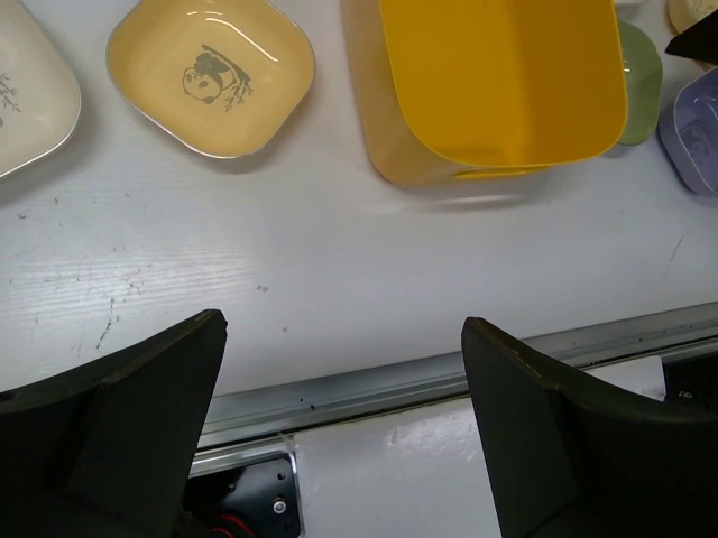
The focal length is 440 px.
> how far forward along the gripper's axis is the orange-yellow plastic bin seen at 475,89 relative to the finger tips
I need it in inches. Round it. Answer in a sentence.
Moving straight along its axis, the tool tip reaches the level of the orange-yellow plastic bin seen at 475,89 after 14 inches.
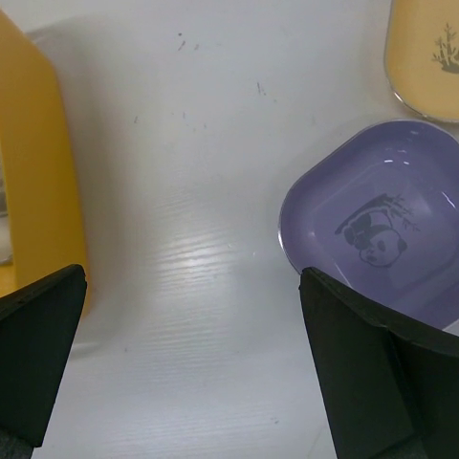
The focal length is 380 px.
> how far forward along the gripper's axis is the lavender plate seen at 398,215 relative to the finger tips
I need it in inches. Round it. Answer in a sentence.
Moving straight along its axis, the tool tip reaches the level of the lavender plate seen at 398,215 after 5 inches.
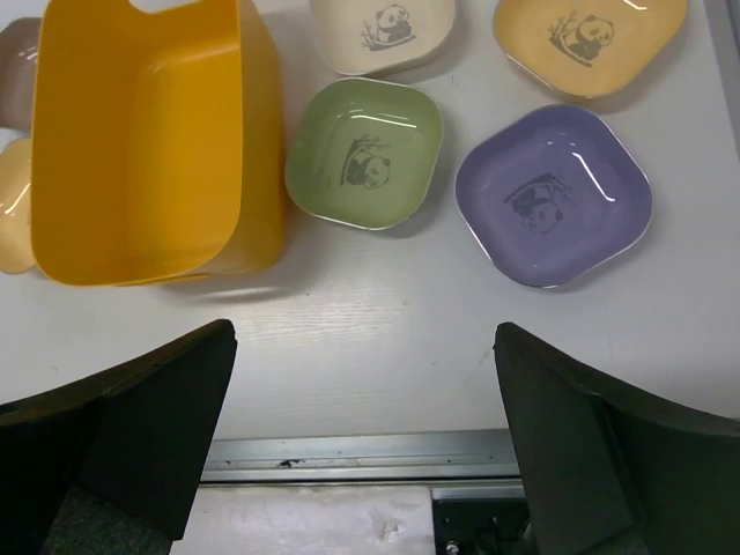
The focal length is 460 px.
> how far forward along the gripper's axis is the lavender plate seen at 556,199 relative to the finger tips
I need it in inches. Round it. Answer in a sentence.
Moving straight along its axis, the tool tip reaches the level of the lavender plate seen at 556,199 after 9 inches.
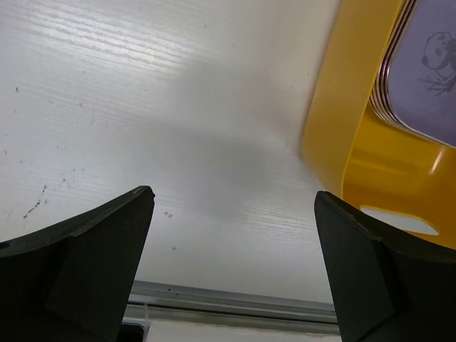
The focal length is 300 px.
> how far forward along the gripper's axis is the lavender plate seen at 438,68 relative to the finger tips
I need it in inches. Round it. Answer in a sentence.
Moving straight along its axis, the tool tip reaches the level of the lavender plate seen at 438,68 after 7 inches.
